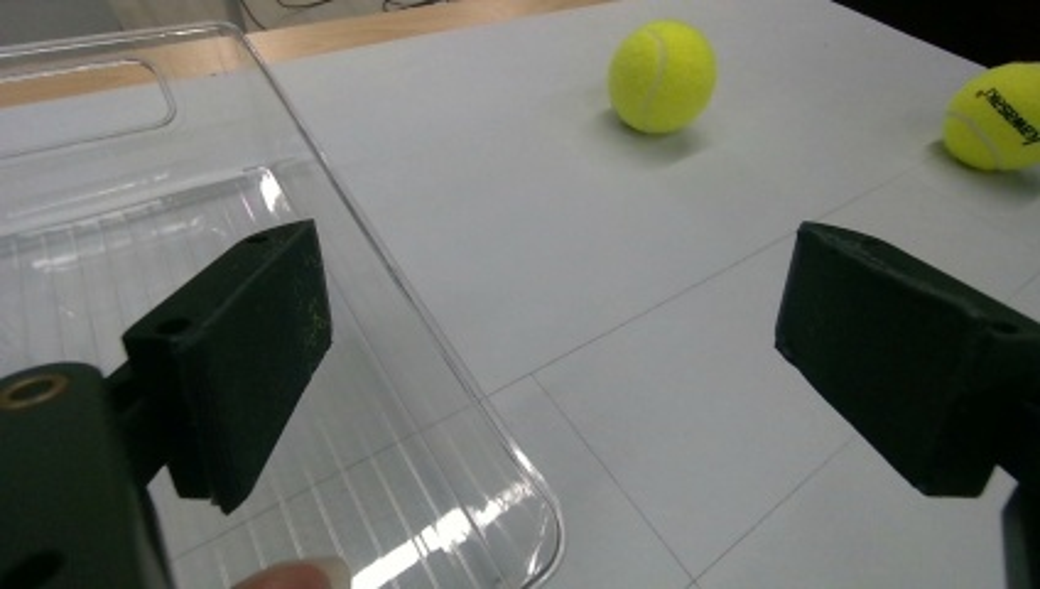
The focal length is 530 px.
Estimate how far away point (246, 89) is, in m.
0.260
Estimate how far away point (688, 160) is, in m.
0.332
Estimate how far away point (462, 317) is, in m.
0.229
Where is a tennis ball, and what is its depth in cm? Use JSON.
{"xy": [663, 65], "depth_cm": 30.4}
